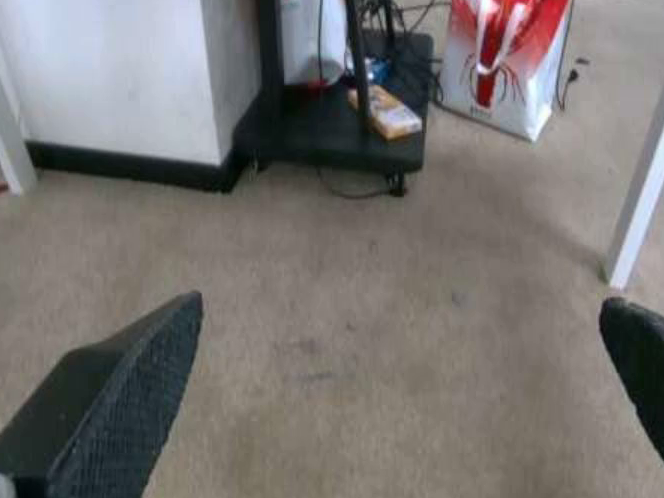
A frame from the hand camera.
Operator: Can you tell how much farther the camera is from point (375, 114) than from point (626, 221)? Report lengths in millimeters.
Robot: roughly 279 mm
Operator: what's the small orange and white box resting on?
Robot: It's on the bottom shelf of the black stand.
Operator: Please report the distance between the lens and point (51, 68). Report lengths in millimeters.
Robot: roughly 1023 mm
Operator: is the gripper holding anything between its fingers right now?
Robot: No, there's nothing between the fingers.
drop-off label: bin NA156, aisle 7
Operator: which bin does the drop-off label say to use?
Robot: The label says bin NA156.
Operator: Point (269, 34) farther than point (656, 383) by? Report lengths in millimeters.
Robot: roughly 925 mm
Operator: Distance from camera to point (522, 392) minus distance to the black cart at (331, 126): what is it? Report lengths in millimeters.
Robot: roughly -416 mm
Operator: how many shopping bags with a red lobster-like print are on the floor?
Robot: just one
